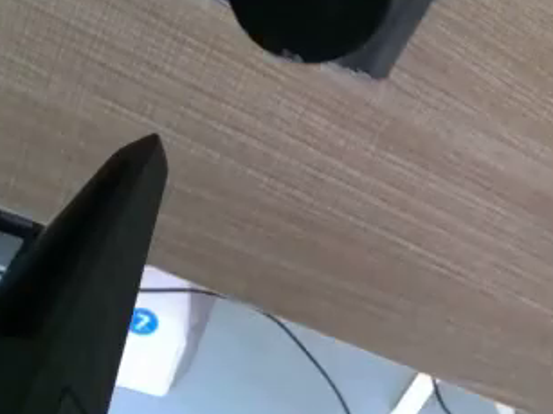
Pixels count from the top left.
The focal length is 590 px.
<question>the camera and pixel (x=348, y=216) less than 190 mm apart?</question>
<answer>No.</answer>
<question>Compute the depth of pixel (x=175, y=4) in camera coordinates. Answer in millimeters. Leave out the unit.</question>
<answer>239</answer>
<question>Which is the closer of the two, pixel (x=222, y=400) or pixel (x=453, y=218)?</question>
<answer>pixel (x=453, y=218)</answer>
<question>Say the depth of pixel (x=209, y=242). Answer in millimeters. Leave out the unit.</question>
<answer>283</answer>
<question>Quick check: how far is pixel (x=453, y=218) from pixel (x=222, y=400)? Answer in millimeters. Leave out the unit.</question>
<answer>1147</answer>
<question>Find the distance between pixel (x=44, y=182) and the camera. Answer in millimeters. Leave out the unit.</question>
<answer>272</answer>
